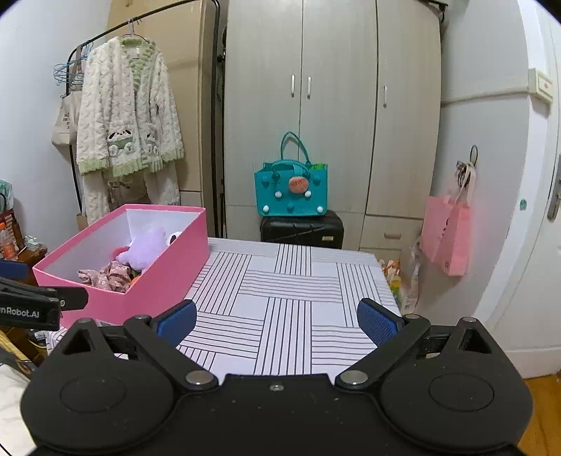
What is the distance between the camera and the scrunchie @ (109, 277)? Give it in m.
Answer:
0.363
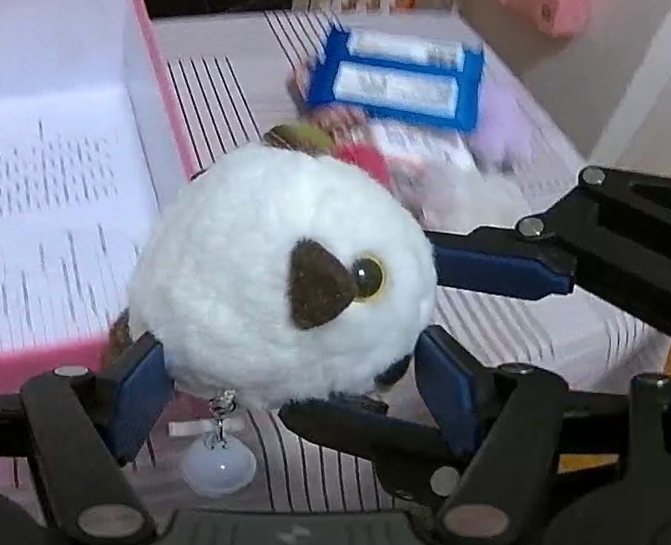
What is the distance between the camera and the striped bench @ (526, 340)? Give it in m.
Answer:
0.394
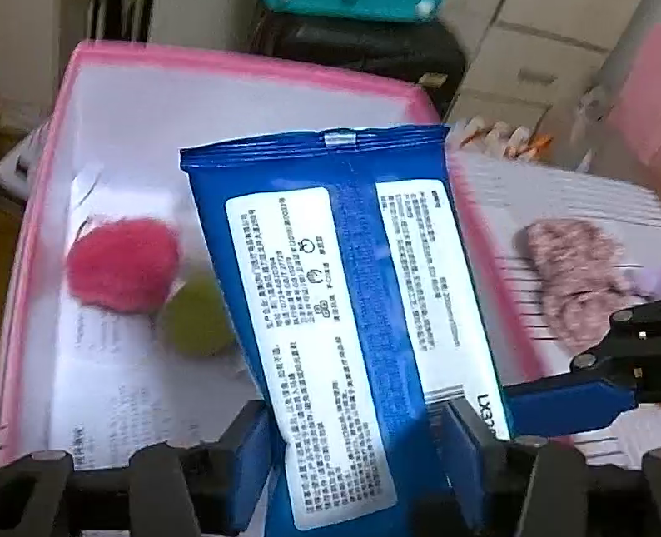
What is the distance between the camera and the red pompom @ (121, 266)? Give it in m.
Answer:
0.309
